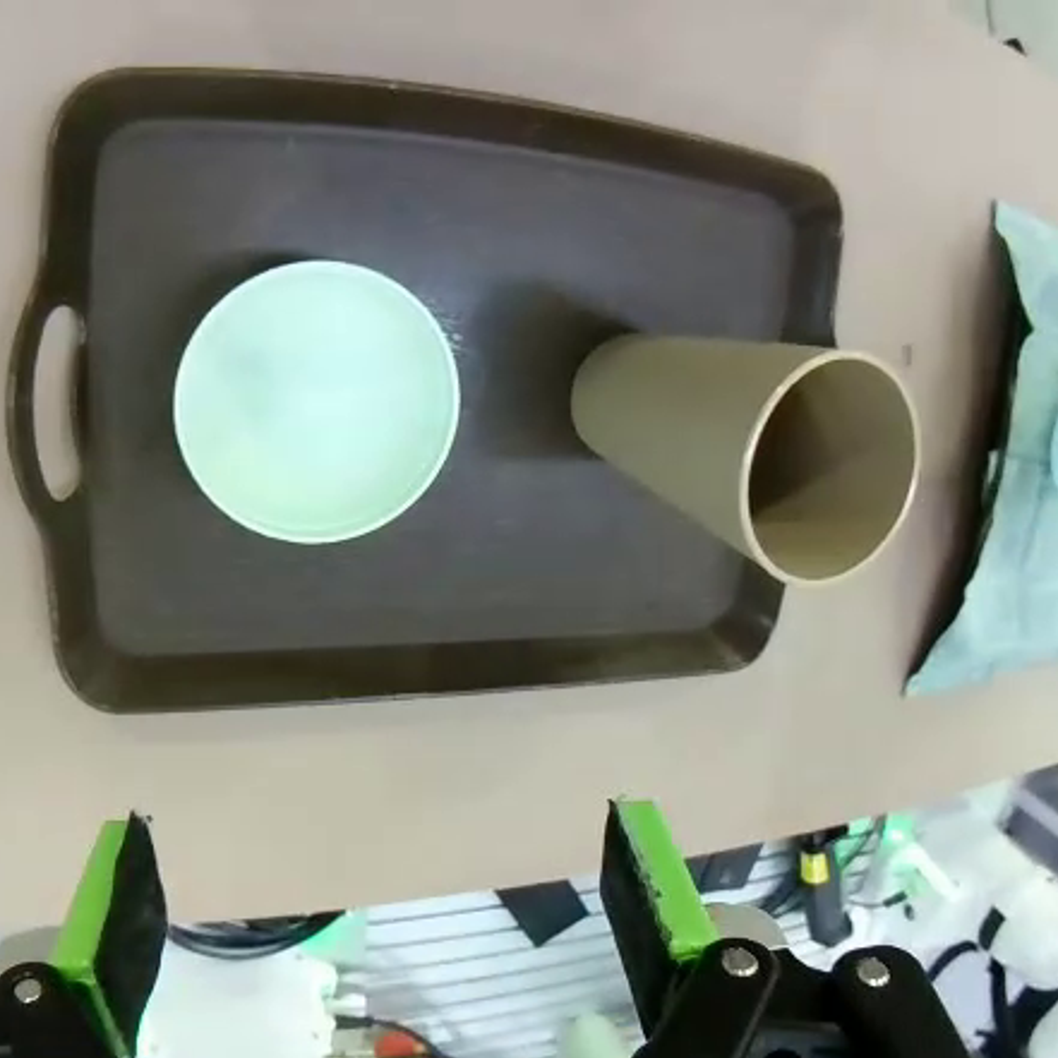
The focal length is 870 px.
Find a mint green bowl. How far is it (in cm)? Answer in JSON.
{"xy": [320, 389], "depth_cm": 36.8}
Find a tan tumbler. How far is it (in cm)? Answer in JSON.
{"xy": [725, 418], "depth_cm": 28.9}
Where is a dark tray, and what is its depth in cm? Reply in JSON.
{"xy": [552, 229], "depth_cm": 39.3}
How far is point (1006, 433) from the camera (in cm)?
49.3
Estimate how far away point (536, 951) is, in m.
0.769
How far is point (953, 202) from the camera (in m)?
0.458
